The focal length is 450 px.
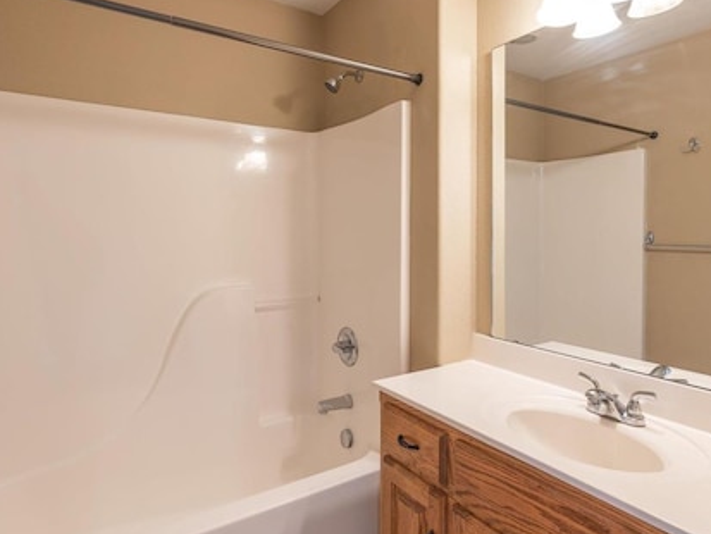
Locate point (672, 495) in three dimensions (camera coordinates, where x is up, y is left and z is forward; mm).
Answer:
(-428, -601, 842)

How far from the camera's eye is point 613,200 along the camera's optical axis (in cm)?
138

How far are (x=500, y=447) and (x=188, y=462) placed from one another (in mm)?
1512

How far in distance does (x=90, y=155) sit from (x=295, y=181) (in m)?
0.88

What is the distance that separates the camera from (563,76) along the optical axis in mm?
1478

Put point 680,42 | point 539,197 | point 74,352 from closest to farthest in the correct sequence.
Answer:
point 680,42 < point 539,197 < point 74,352

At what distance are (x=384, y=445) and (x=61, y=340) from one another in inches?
53.1

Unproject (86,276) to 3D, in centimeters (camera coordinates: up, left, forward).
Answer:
(-3, 109, 191)

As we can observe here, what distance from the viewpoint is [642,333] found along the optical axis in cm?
130

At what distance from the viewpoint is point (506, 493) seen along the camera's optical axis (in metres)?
1.07

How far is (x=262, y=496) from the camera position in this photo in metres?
1.49

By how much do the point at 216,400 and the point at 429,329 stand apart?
1.06 meters

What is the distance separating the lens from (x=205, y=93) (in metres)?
2.15

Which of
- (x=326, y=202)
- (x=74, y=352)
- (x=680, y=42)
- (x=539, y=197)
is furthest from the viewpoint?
(x=326, y=202)

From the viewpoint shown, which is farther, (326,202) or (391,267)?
(326,202)

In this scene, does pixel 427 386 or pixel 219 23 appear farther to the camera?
pixel 219 23

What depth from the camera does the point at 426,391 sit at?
1.41 metres

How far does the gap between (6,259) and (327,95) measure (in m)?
1.60

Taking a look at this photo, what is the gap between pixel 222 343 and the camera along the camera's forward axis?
2150 millimetres

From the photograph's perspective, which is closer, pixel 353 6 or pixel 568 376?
pixel 568 376

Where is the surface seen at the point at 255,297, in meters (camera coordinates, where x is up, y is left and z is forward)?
(-0.14, 0.48, 2.23)

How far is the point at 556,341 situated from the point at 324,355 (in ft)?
3.89

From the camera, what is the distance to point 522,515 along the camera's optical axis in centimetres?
103
